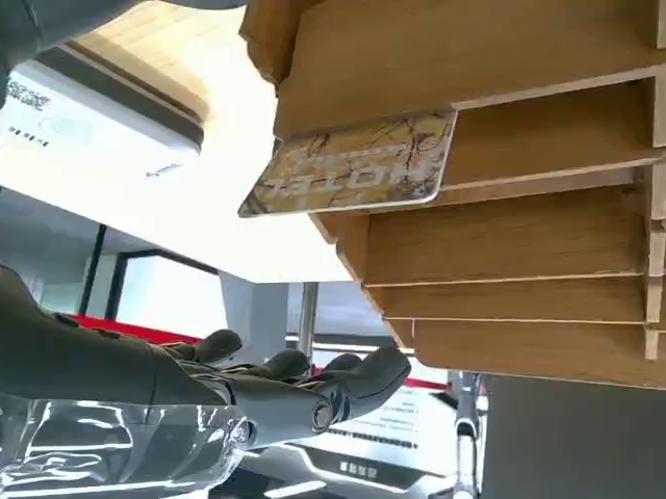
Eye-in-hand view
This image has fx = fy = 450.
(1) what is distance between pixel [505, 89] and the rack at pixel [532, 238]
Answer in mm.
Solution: Roughly 75 mm in a straight line.
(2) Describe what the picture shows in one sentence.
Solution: A grey robotic hand is near a wooden rack with several slots, one of which holds a patterned card, with a bright surface and equipment in the background.
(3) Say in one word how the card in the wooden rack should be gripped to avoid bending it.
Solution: Gently
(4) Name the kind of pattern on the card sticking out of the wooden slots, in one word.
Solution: Marbled
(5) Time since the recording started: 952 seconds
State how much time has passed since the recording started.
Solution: 952 seconds have passed since the recording started.
